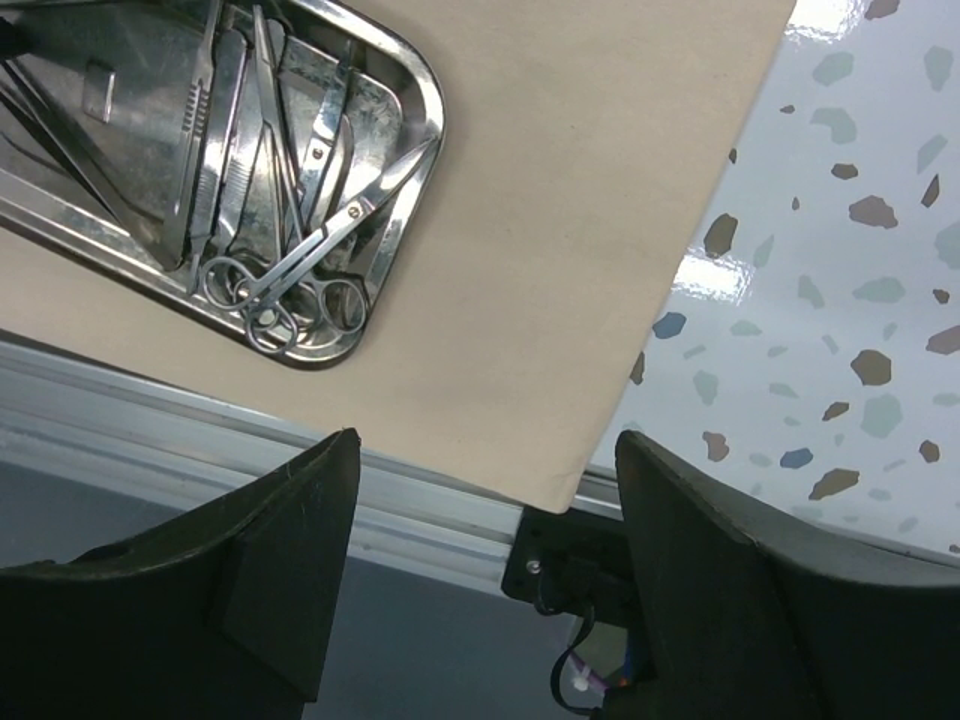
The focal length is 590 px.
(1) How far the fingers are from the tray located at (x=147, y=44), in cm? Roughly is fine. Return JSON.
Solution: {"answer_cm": 24}
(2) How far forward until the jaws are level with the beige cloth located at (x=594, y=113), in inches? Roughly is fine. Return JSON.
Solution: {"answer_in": 6}
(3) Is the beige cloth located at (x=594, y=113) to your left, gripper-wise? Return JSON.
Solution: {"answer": false}
